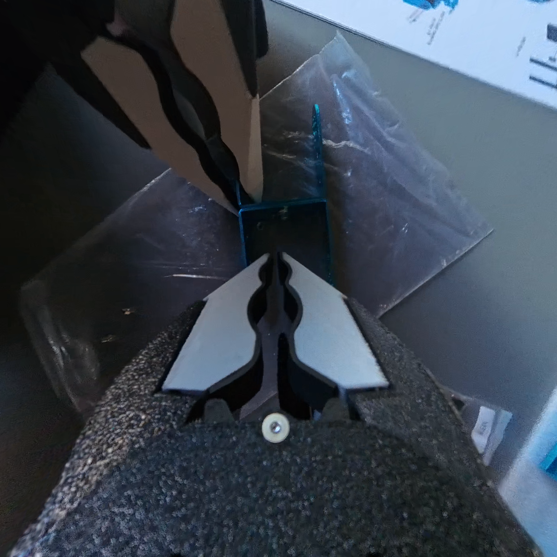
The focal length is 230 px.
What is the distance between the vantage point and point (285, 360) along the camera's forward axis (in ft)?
0.55

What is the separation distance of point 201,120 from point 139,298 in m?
0.14

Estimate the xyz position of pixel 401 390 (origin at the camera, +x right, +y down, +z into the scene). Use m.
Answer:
(0.033, 0.030, 0.063)

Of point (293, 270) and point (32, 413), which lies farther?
point (32, 413)

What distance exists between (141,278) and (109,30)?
131 millimetres

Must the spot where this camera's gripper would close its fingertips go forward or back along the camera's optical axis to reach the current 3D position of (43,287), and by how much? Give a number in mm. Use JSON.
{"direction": "forward", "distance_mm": 20}

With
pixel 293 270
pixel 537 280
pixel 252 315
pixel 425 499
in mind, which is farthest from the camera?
pixel 537 280

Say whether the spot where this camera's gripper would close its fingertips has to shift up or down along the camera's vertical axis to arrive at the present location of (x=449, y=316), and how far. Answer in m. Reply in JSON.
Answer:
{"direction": "down", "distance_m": 0.042}

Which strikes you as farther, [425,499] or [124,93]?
[124,93]

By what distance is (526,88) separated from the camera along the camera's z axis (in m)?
0.17

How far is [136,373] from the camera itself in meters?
0.07

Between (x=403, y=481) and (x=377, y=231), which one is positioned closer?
(x=403, y=481)

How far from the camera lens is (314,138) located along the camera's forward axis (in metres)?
0.17

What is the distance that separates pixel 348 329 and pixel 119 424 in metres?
0.07

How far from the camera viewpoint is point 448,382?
0.17 meters

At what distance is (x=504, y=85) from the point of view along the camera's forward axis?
0.17m

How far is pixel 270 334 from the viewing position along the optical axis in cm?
16.9

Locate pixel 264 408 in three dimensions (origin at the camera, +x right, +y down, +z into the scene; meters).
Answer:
(-0.010, 0.093, 0.168)

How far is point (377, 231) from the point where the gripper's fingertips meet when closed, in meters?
0.08

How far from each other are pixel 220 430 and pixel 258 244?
132mm

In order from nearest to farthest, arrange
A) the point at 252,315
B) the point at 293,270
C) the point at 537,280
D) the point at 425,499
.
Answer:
the point at 425,499 → the point at 252,315 → the point at 293,270 → the point at 537,280

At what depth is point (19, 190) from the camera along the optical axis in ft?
0.57

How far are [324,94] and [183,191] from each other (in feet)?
0.41

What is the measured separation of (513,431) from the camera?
0.534 ft

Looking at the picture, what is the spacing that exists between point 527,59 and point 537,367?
0.712 ft

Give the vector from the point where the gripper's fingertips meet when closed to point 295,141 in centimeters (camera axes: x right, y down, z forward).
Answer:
(1.3, -8.5, 1.9)

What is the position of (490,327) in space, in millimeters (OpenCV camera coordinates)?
(150, 34, 165)
